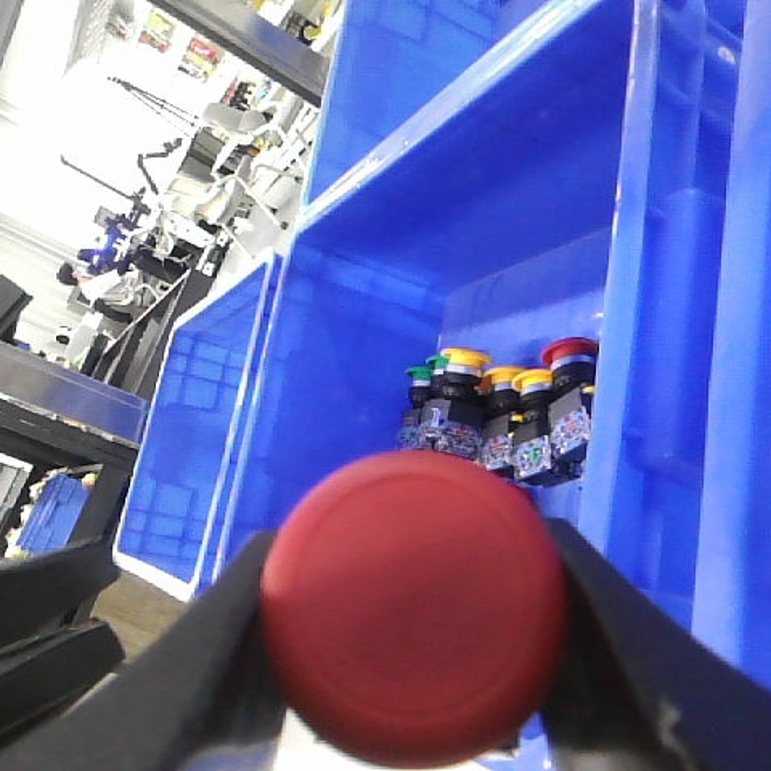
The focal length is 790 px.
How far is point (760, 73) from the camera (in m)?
0.260
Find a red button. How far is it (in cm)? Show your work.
Location: (416, 603)
Edge pixels: (262, 609), (566, 609)
Apparent size = 566 - 262 = 304 px
Actual size ≈ 3.5 cm
Depth = focal length · actual size / apparent size = 790 · 3.5 / 304 = 9.1 cm
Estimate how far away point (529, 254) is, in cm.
62.3
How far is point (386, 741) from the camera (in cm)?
8.7
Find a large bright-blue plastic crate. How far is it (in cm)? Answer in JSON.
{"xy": [172, 521], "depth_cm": 104.1}
